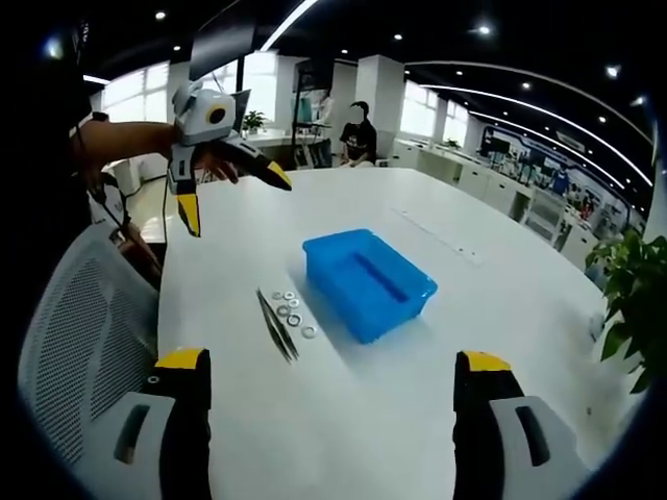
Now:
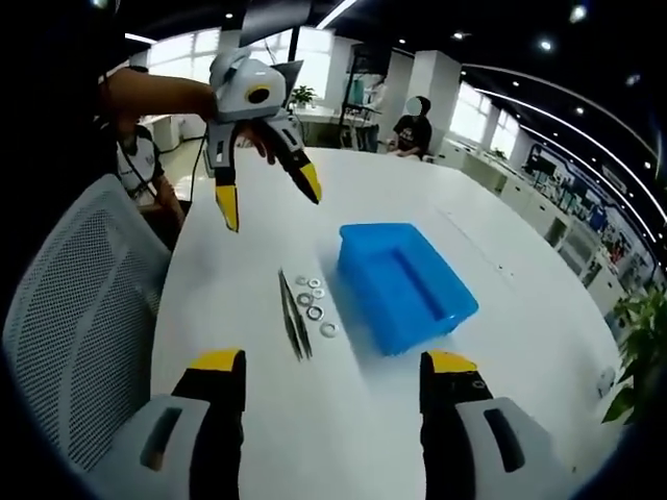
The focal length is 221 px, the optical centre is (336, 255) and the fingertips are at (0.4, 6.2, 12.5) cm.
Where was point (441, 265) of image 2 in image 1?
[399, 259]
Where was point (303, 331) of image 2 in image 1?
[287, 337]
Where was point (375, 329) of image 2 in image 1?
[349, 325]
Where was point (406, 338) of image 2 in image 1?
[379, 327]
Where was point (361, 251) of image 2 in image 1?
[325, 261]
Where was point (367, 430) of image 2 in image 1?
[359, 413]
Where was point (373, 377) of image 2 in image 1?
[355, 367]
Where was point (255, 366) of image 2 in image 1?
[251, 373]
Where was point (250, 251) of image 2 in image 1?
[225, 277]
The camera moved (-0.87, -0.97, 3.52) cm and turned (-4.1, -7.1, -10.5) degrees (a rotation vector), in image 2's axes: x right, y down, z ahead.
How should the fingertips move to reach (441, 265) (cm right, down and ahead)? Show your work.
Match in image 1: (399, 259)
Lens distortion: too large to triangulate
Depth by eye: about 26.8 cm
Right of the camera: about 13.9 cm
Down from the camera: about 1.3 cm
From the fingertips = (right, down, depth) - fingertips = (13.9, 1.3, 26.8) - (0.4, 6.2, 12.5) = (13.5, -4.9, 14.3) cm
Between the fingers? no
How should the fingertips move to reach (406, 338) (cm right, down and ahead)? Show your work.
Match in image 1: (379, 327)
Lens distortion: too large to triangulate
Depth by eye: about 17.6 cm
Right of the camera: about 6.2 cm
Down from the camera: about 7.2 cm
From the fingertips = (right, down, depth) - fingertips = (6.2, 7.2, 17.6) - (0.4, 6.2, 12.5) = (5.8, 1.0, 5.1) cm
Between the fingers? no
